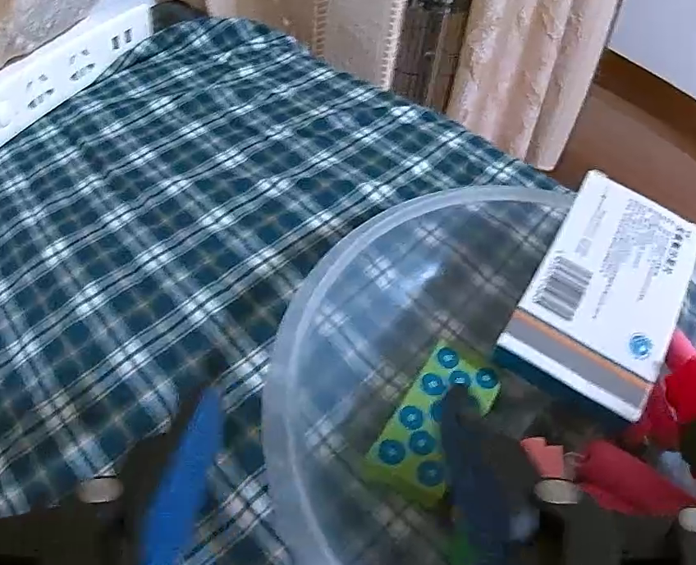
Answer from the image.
The estimated distance from the white power strip at (45, 91) to the surface at (256, 125) is 16.1 cm.
Looking through the camera, the surface at (540, 485) is about 7.8 cm away.
Looking through the camera, the white power strip at (45, 91) is about 29.3 cm away.
The surface at (164, 224) sits 24.4 cm from the camera.
In the real scene, the surface at (405, 564) and the surface at (104, 353) are separated by 14.4 cm, point to point.
The camera depth at the surface at (256, 125) is 30.5 cm.
The distance between the lens and the surface at (519, 553) is 6.8 cm.
